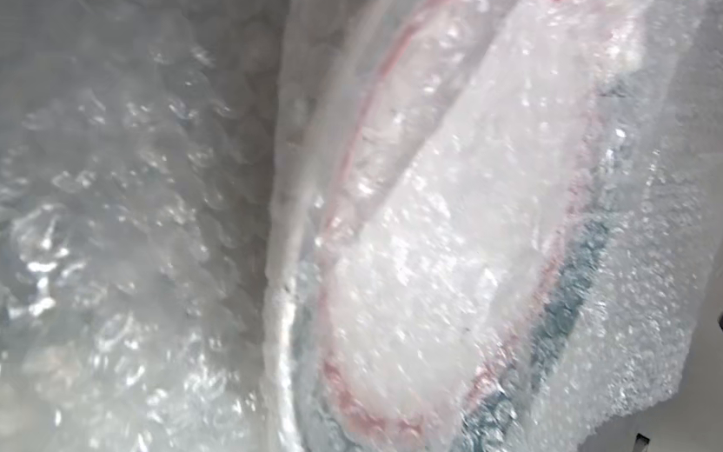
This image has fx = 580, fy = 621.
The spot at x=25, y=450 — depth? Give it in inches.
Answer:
It's roughly 4.7 inches from the lens.
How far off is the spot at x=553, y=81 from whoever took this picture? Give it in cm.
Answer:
21.2 centimetres.
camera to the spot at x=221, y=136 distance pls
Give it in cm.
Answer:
13.2 centimetres or so.
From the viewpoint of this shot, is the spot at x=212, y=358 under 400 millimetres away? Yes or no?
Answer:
yes
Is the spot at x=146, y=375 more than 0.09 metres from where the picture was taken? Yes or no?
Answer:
yes
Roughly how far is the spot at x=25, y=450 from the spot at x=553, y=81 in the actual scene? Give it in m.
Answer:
approx 0.188 metres
